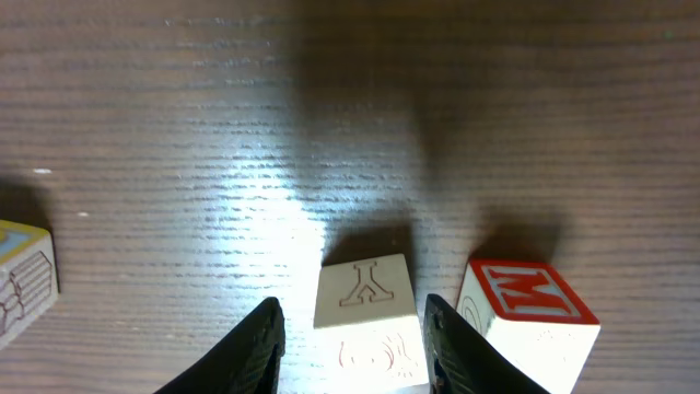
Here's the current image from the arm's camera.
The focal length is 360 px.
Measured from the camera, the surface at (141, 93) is 10.4 centimetres away.
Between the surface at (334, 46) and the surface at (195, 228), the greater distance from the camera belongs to the surface at (195, 228).
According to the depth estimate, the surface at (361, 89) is 10.2 centimetres from the camera.
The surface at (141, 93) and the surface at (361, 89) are 6.5 centimetres apart.
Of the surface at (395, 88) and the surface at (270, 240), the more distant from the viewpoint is the surface at (270, 240).
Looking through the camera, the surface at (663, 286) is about 13.0 centimetres away.
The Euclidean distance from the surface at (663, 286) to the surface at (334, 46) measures 14.5 centimetres.
